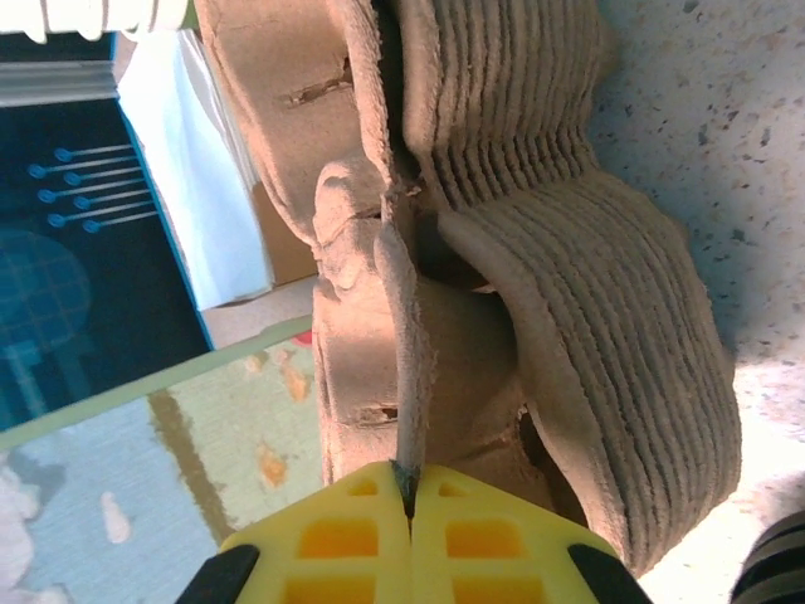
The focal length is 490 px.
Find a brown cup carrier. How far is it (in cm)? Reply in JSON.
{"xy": [521, 296], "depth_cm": 10.0}
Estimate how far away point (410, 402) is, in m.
0.085
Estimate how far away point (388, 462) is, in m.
0.089
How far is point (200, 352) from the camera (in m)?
0.800
